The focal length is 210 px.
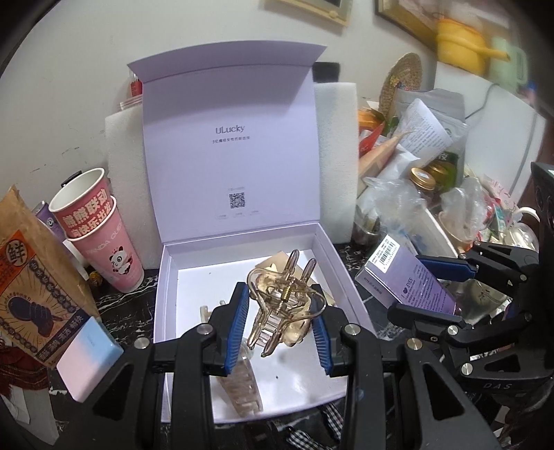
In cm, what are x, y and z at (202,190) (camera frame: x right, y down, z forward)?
(-9.2, -5.5, 25.1)

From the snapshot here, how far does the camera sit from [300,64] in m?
0.212

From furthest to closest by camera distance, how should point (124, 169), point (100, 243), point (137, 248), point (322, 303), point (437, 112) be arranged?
point (437, 112), point (137, 248), point (124, 169), point (100, 243), point (322, 303)

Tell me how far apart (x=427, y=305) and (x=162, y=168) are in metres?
0.305

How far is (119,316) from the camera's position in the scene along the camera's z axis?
0.236m

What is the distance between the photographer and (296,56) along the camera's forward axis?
19.3cm

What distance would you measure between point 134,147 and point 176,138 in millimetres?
61

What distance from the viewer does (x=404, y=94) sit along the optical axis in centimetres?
36.2

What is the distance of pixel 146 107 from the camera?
0.641 ft

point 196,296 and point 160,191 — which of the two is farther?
point 196,296

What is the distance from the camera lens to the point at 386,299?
12.6 centimetres

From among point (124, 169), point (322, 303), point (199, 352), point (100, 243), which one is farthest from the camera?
point (124, 169)

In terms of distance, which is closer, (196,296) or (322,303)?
(322,303)

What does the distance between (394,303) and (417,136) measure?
376 mm

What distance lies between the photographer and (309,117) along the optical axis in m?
0.246

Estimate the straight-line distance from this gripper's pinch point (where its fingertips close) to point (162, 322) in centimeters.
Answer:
16.1

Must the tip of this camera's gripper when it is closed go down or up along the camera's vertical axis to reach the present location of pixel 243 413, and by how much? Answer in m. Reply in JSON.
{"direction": "down", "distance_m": 0.145}

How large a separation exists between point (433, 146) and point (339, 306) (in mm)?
351

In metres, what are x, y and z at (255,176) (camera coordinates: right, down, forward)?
(-0.025, -0.073, 0.260)

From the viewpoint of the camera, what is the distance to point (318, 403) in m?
0.148

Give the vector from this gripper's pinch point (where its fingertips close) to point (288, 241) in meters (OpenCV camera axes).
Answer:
(0.019, -0.024, 0.184)

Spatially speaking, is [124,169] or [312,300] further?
[124,169]

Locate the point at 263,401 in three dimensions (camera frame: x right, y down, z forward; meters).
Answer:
(-0.014, 0.181, 0.178)

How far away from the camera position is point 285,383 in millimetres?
194

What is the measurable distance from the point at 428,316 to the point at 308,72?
300mm

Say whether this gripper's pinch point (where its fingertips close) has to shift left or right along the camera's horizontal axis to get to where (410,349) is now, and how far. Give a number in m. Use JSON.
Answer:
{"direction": "right", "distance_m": 0.052}

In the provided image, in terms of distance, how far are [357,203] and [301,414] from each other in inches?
12.46
